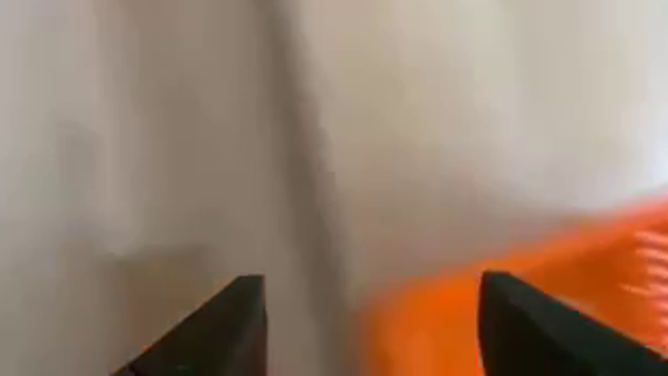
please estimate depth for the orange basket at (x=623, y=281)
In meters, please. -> 0.287 meters
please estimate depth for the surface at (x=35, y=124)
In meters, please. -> 0.246 meters
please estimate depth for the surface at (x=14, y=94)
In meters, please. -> 0.244 meters
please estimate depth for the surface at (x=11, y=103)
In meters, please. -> 0.243 meters
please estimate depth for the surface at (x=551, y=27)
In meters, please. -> 0.326 meters
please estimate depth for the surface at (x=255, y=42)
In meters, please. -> 0.279 meters
